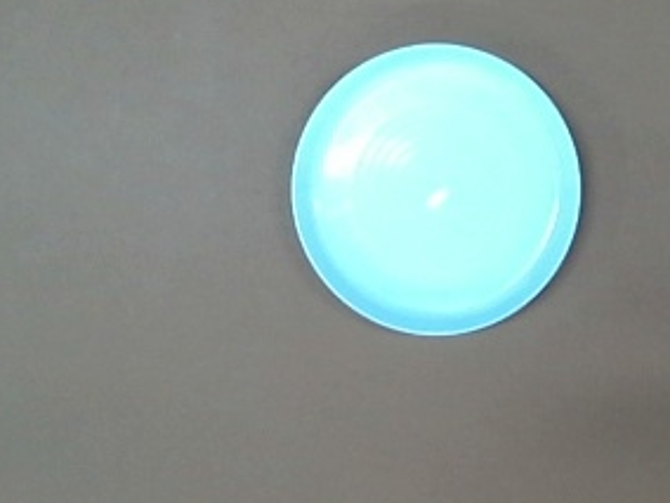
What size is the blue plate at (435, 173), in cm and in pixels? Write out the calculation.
Physical size ≈ 18.5 cm
Edges: (436, 46), (436, 334)
Size in the image = 334 - 46 = 288 px
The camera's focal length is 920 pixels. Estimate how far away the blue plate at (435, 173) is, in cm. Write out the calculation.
Distance = focal length * physical size / size in the image = 920 * 18.5 / 288 = 59.1 cm
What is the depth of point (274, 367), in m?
0.62
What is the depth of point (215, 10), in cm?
59.8
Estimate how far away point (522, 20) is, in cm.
59.1
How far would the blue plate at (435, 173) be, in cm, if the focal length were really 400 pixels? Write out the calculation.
Distance = focal length * physical size / size in the image = 400 * 18.5 / 288 = 25.7 cm
